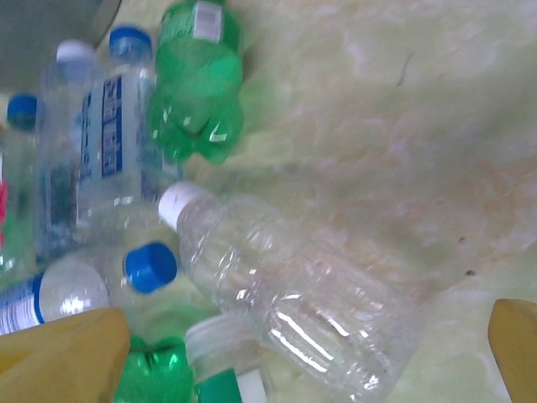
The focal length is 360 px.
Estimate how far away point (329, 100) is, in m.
0.253
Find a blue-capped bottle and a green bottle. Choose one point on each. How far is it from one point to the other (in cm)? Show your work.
Blue-capped bottle: at (70, 287), depth ~ 22.2 cm
Green bottle: at (195, 77), depth ~ 22.5 cm
Offset across the image ~ 15.1 cm
Depth offset = 22.5 - 22.2 = 0.3 cm
Distance = sqrt(offset across the image**2 + depth offset**2) = sqrt(15.1**2 + 0.3**2) = 15.1 cm
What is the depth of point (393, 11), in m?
0.256
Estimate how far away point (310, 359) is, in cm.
15.4
